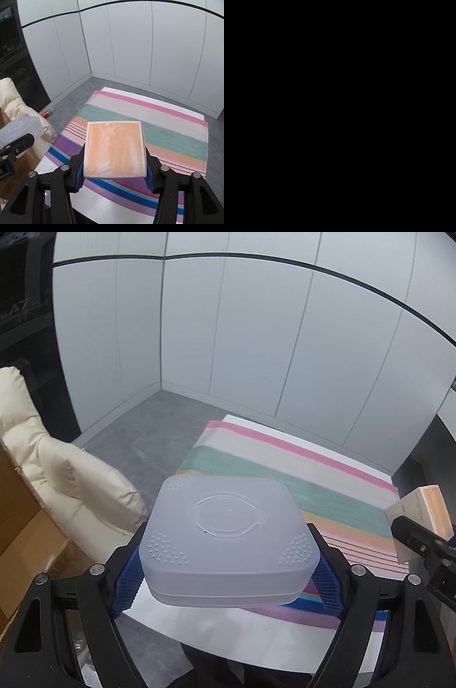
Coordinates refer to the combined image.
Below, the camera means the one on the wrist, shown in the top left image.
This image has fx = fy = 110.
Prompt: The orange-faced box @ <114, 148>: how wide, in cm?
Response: Best guess: 5.0 centimeters.

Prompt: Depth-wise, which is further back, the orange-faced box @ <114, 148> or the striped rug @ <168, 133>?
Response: Probably the striped rug.

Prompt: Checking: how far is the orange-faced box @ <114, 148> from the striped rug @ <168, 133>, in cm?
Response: It's about 36.0 centimeters.

